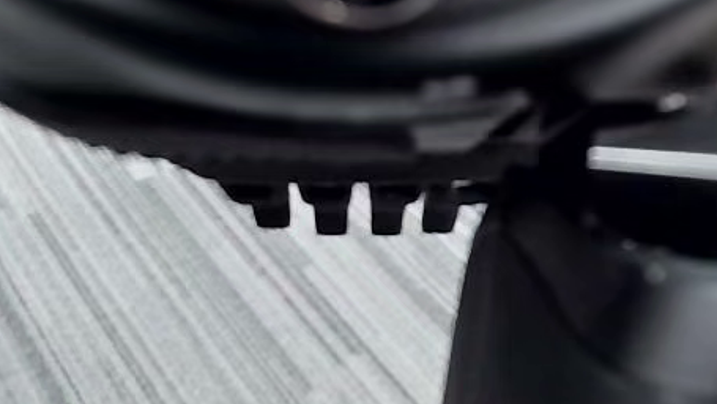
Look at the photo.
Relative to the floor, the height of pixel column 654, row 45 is 51 centimeters.
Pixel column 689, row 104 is 50 centimeters above the floor.
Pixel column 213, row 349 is 0 centimeters above the floor.
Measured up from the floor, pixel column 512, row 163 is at 49 centimeters.
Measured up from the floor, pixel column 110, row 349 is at 0 centimeters.
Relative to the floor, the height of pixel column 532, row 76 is 50 centimeters.
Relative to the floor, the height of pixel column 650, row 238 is 49 centimeters.
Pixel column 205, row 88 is 49 centimeters above the floor.
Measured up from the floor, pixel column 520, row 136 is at 50 centimeters.
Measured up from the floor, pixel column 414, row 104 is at 50 centimeters.
